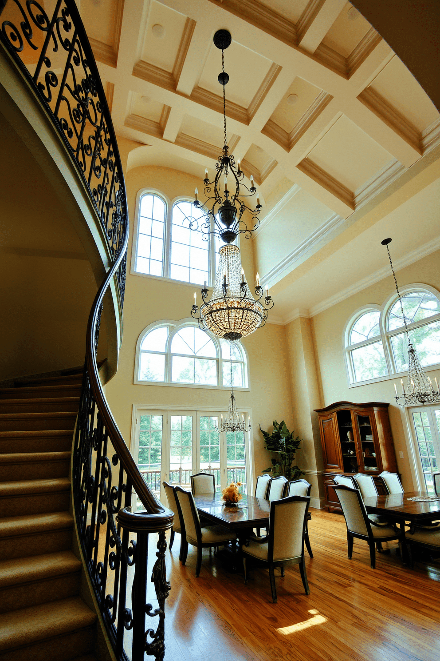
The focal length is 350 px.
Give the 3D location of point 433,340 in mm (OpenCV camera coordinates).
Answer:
(3928, 176, 6426)

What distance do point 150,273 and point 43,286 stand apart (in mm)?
4159

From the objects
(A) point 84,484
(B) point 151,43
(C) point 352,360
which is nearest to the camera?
(A) point 84,484

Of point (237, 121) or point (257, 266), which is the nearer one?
point (237, 121)

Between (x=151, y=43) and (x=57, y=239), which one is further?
(x=151, y=43)

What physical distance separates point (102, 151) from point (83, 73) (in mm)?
1941

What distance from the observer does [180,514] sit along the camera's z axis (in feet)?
15.1

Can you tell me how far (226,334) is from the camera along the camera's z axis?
4.34 m

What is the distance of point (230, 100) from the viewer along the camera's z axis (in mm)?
6188

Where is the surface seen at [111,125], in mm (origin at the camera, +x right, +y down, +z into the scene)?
(-1016, -1930, 3279)

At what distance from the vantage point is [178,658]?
2531 mm

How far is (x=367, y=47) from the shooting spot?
4684mm

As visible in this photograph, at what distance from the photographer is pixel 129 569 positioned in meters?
4.14

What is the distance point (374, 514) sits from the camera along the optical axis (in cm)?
480

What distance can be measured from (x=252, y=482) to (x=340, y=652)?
5745 millimetres

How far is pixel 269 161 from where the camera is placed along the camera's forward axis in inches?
323

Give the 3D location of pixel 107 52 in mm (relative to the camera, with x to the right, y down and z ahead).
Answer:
(-1824, -4483, 5633)

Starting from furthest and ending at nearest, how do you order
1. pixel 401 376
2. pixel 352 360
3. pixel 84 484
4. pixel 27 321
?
pixel 352 360 → pixel 401 376 → pixel 27 321 → pixel 84 484

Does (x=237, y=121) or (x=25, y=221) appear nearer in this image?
(x=25, y=221)

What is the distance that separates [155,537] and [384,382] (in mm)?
5314

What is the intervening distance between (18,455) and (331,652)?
2.68 metres

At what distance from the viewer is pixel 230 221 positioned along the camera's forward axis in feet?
13.2

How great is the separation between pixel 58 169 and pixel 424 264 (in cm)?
662
